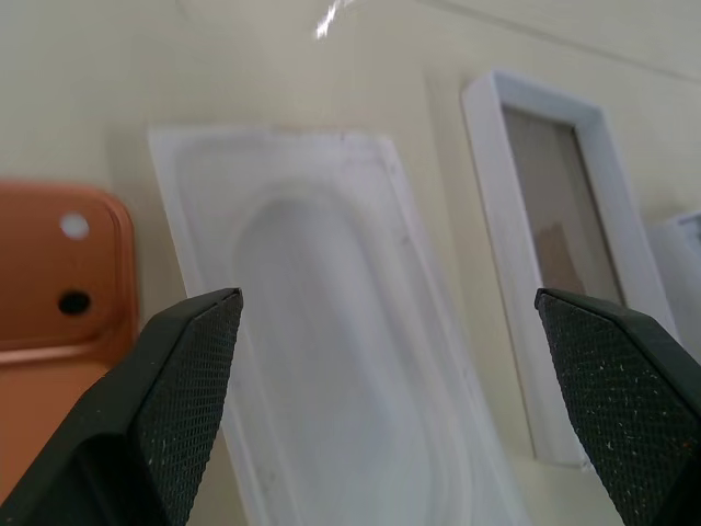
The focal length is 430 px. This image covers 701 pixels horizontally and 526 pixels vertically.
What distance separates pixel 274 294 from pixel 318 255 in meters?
0.025

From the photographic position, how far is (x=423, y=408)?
170 mm

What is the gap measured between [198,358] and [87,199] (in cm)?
6.9

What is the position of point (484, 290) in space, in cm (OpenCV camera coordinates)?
(6.5, 1.3, 20.6)

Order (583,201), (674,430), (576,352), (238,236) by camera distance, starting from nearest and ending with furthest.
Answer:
(674,430), (576,352), (238,236), (583,201)

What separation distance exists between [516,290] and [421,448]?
87 mm

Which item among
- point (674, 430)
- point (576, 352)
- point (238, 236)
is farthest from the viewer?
point (238, 236)

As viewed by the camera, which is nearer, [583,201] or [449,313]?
[449,313]

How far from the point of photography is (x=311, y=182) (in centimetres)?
17.6

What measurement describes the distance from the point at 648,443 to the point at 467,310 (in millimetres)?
132

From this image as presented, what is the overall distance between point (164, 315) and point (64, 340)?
4.8cm

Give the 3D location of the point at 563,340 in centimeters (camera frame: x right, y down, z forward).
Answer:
(4.5, 1.6, 9.0)

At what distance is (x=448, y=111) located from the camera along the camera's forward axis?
0.782 feet

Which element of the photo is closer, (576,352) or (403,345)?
(576,352)

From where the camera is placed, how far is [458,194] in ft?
0.718

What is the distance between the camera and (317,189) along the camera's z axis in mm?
176

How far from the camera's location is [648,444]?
0.211ft

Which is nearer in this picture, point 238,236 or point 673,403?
point 673,403

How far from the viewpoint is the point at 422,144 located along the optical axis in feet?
0.714

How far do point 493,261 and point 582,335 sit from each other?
138 millimetres

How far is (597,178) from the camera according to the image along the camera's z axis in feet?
0.914

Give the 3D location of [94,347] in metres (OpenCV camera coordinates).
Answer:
(-0.064, 0.021, 0.108)

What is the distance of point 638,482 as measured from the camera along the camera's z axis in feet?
0.218
